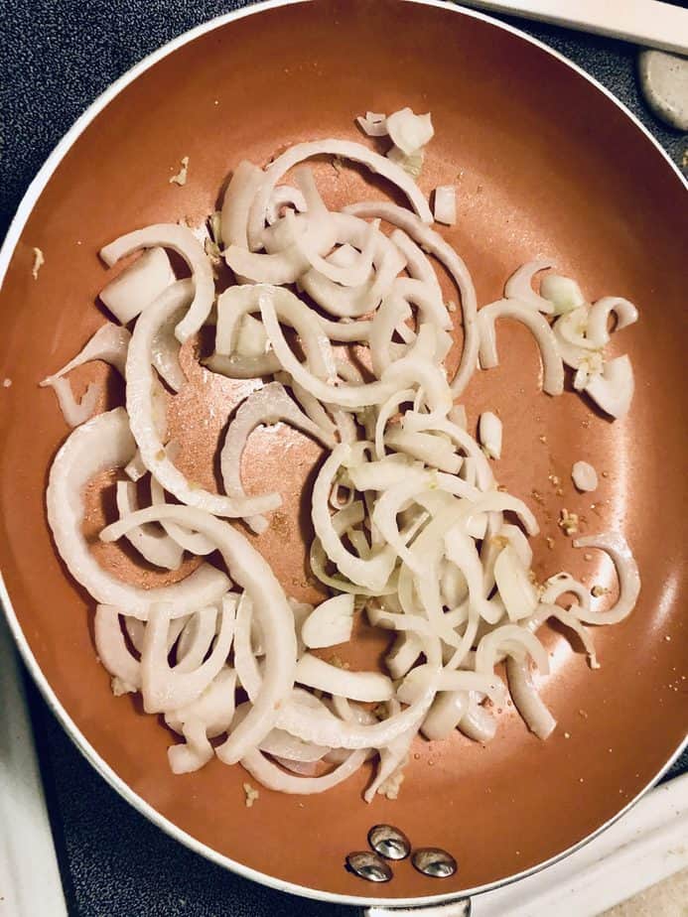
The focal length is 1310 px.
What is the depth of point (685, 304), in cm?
48.3
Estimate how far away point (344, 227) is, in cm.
43.4
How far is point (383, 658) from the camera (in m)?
0.437
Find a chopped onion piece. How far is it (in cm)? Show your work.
Location: (189, 255)
Edges: (139, 229), (210, 309)
Apparent span = sqrt((210 - 139)^2 + (309 - 229)^2) = 107 px
True span ≈ 3.3 cm
Distance = focal length * true span / apparent span = 1310 * 3.3 / 107 = 40.4 cm
